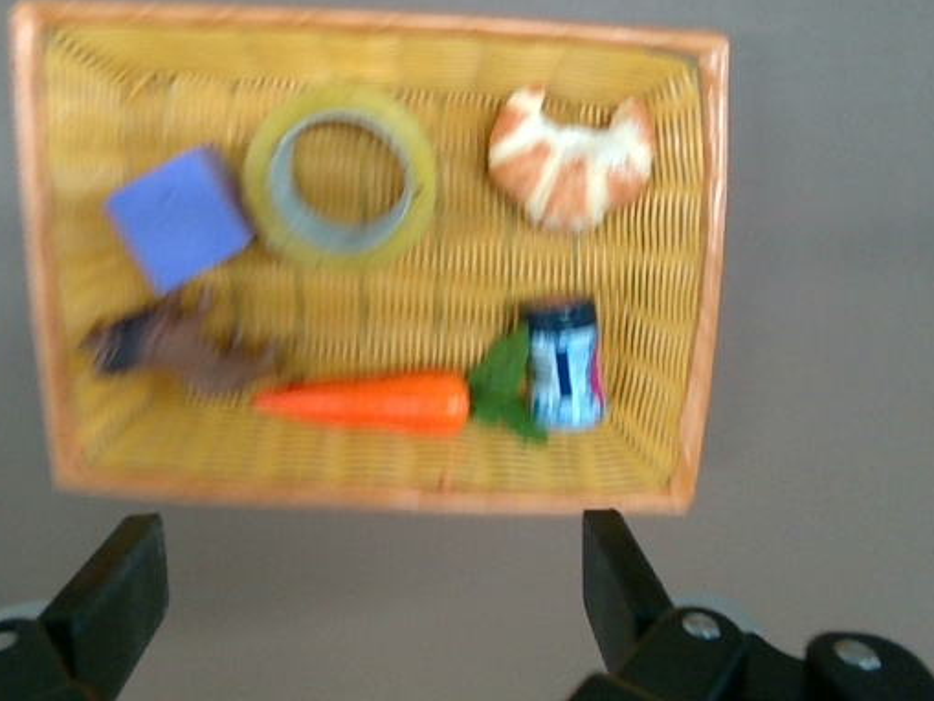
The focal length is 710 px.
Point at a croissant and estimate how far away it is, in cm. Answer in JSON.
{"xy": [571, 173], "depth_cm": 42.3}
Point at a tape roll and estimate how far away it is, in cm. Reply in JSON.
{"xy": [290, 224], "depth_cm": 42.6}
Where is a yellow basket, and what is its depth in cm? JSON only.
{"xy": [122, 85], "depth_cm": 42.7}
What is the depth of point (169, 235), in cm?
40.7
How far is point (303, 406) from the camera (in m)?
0.453
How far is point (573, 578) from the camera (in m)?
0.512
